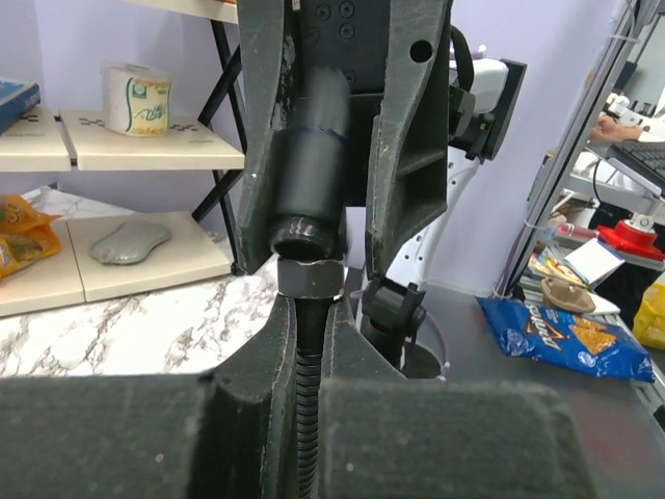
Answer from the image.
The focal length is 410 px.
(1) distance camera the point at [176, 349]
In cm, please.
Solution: Approximately 57.3 centimetres.
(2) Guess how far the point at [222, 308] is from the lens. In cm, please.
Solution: Approximately 67.3 centimetres.
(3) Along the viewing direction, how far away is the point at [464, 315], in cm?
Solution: That's 80.6 centimetres.
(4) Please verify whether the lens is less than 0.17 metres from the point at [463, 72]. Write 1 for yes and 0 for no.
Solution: 0
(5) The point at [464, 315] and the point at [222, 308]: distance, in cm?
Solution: About 46.4 centimetres apart.
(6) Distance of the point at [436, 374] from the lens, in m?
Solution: The depth is 0.643 metres.
